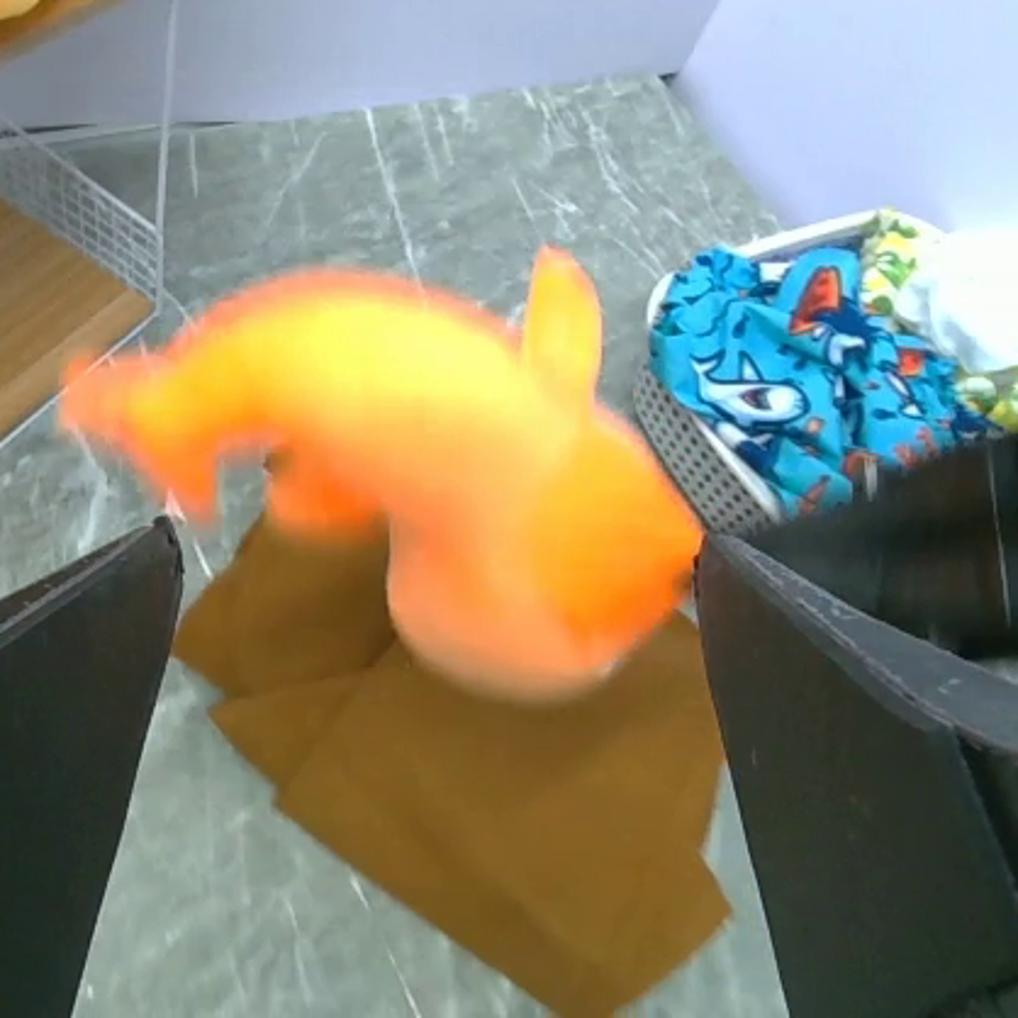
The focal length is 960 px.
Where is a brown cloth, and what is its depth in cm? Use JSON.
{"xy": [534, 829], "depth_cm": 45.8}
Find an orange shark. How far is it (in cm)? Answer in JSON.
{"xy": [432, 422], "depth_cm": 26.8}
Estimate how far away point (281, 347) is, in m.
0.258
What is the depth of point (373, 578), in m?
0.489
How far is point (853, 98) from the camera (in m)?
0.823
